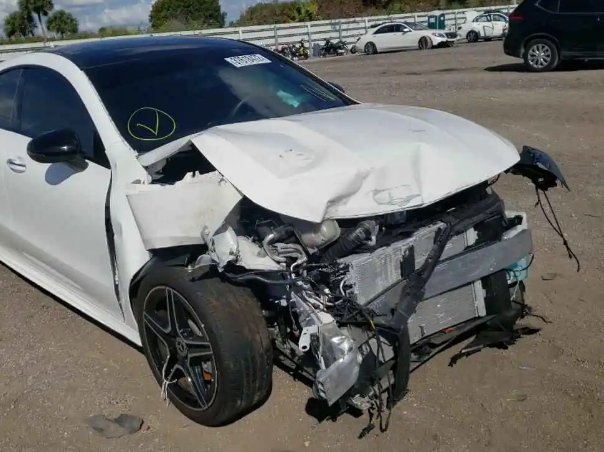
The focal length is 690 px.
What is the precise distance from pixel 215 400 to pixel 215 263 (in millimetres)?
664

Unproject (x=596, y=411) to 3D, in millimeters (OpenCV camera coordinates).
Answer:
(1371, 863, 3251)

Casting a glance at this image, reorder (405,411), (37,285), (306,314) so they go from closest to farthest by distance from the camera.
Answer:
(306,314)
(405,411)
(37,285)

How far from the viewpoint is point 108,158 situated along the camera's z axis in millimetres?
3522

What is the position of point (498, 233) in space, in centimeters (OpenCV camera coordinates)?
(97, 4, 344)

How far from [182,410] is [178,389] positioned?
0.10 m

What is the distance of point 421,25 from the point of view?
3369 centimetres

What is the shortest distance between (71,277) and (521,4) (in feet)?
45.7

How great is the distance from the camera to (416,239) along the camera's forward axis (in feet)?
10.1

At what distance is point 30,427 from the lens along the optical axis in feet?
11.3

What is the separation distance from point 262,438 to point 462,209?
145cm

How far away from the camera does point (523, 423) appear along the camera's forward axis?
3.21 m

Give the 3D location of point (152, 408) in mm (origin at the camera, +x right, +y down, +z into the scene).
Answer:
(-769, 940, 3526)

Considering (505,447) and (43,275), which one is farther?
(43,275)

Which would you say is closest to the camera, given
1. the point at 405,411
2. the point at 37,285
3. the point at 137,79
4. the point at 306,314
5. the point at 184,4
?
the point at 306,314

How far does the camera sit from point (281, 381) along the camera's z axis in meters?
3.71

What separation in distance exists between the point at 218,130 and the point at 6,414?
1.86 m

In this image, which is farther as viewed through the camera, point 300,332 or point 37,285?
point 37,285

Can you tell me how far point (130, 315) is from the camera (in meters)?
3.53

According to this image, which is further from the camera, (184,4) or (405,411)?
(184,4)

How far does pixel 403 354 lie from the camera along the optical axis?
2.95 meters

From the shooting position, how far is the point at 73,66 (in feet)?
13.3

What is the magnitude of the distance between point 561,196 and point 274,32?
2992 cm
